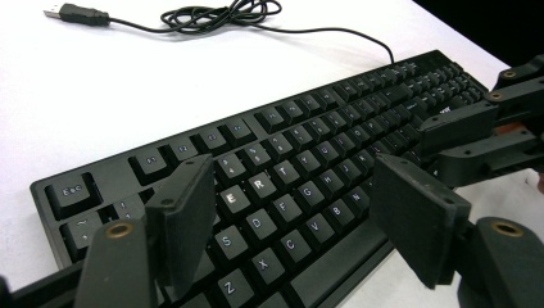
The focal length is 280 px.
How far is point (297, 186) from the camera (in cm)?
17.4
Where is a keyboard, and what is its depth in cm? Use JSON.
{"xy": [297, 245], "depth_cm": 14.8}
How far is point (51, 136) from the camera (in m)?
0.167
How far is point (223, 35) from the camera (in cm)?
27.9
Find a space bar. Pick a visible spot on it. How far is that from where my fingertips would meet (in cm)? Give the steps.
Where the fingertips would meet: pixel (295, 172), depth ≈ 11.4 cm
Space bar: pixel (318, 280), depth ≈ 14.2 cm
Forward = object depth − fingertip depth = 14.2 − 11.4 = 2.8 cm
Right of the fingertips ≈ 1.4 cm
Down from the fingertips ≈ 5.7 cm
Total distance = √(forward² + right² + down²) = √(2.8² + 1.4² + 5.7²) = 6.5 cm
